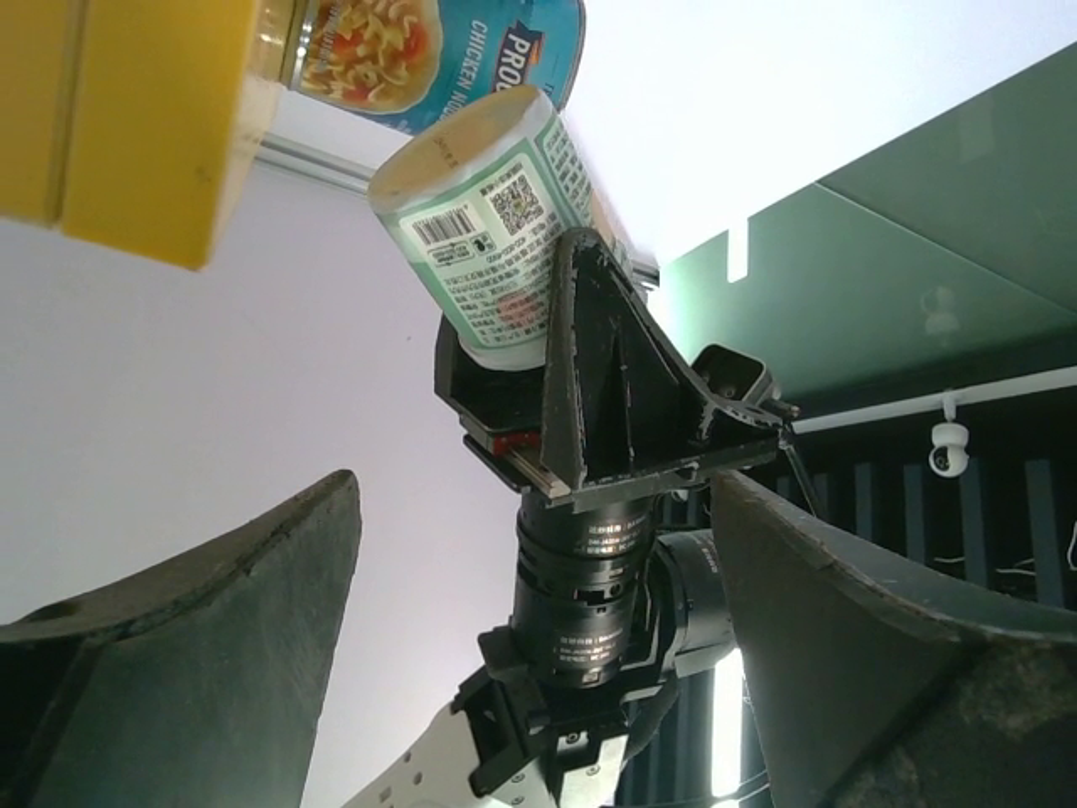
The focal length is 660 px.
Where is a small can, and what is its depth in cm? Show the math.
Location: (401, 63)
Edge pixels: (285, 67), (576, 67)
Apparent size = 576 - 285 = 291 px
Real size ~ 12.0 cm
Depth = focal length * real size / apparent size = 660 * 12.0 / 291 = 27.2 cm
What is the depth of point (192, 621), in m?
0.08
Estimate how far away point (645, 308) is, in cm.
21.9
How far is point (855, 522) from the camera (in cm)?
190.4
